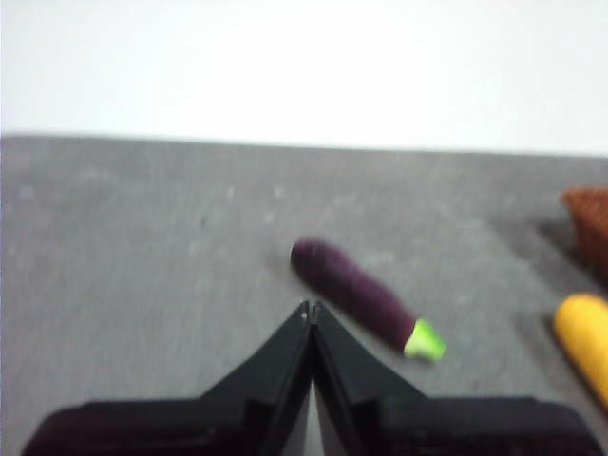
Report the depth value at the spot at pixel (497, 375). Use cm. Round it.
around 33 centimetres
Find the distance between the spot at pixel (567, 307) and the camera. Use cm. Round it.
around 37 centimetres
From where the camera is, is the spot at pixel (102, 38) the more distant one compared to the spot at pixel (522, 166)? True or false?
false
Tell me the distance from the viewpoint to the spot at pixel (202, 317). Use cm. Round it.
around 36 centimetres
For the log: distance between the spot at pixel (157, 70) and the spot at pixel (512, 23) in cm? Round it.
around 56 centimetres
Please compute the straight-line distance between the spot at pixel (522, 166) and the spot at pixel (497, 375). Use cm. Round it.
around 52 centimetres
